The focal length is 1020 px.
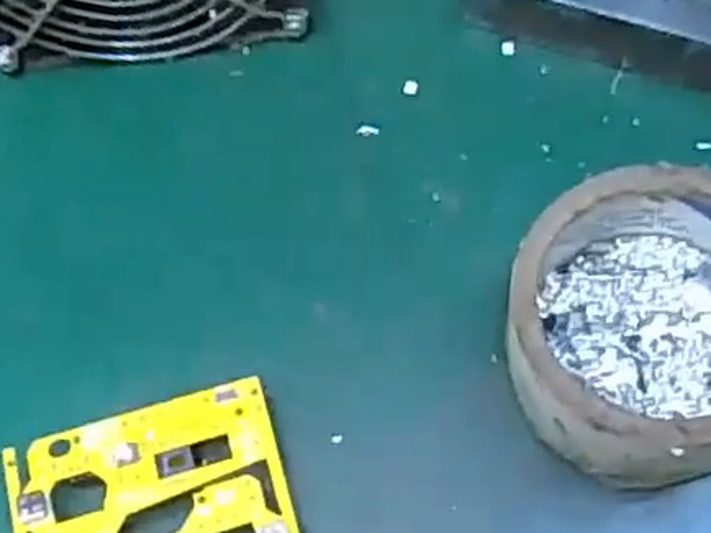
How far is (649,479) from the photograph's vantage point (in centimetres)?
29.2

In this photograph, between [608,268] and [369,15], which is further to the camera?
[369,15]

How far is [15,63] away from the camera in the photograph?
0.384m

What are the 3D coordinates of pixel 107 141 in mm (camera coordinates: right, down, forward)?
(-89, -44, 375)

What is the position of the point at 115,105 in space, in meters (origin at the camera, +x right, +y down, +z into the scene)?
(-0.087, -0.058, 0.382)

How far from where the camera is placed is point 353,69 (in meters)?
0.379

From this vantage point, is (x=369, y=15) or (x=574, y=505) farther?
(x=369, y=15)

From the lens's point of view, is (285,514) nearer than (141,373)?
Yes

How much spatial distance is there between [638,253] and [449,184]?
0.226 feet

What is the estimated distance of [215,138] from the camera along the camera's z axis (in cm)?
37.1

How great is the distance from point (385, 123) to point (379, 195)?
2.9cm

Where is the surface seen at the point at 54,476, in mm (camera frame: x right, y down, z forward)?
(-89, 62, 301)

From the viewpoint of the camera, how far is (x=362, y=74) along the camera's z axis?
0.377m

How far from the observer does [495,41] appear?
37.6cm

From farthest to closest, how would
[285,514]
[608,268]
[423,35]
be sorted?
1. [423,35]
2. [608,268]
3. [285,514]

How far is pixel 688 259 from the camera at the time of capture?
1.056 feet

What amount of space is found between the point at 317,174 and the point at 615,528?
0.157 m

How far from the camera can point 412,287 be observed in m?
0.337

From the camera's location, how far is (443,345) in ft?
1.069

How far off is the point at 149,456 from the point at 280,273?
7.8cm

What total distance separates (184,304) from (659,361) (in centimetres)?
15.5

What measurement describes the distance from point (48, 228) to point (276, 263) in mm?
81

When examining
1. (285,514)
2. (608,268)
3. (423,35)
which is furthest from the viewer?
(423,35)
